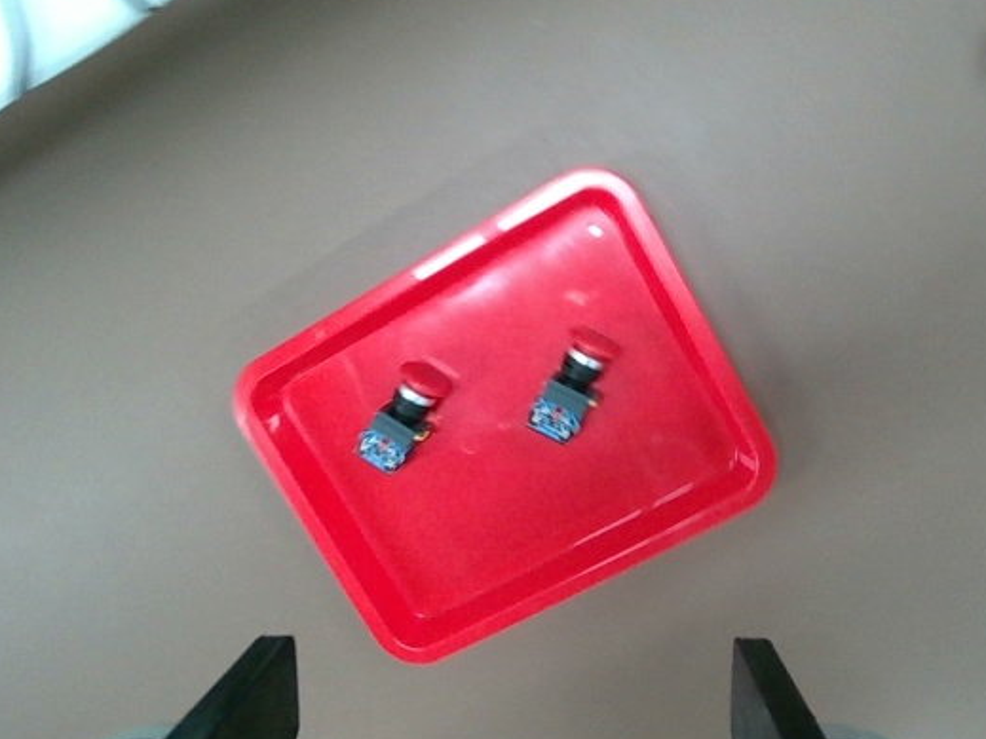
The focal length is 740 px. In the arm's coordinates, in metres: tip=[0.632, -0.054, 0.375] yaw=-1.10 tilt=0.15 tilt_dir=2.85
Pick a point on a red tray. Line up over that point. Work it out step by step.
Red tray: at (496, 523)
Going straight down, the gripper lands at: (600, 367)
Gap right in the picture ~ -0.082 m
Gap up in the picture ~ -0.126 m
Picture right, in the arm's axes = (cos(yaw), sin(yaw)) = (cos(-1.10), sin(-1.10)) = (0.454, -0.891)
Picture up, in the arm's axes = (-sin(yaw), cos(yaw)) = (0.891, 0.454)
Move = gap right * picture right + gap up * picture up = -0.082 * (0.454, -0.891) + (-0.126) * (0.891, 0.454) = (-0.149, 0.016) m
New position = tip + move = (0.632, -0.054) + (-0.149, 0.016) = (0.483, -0.038) m
Distance to move = sqrt((-0.149)**2 + 0.016**2) = 0.150 m
Lined up before the move (within 0.02 m)? 0.150 >= 0.02, so no
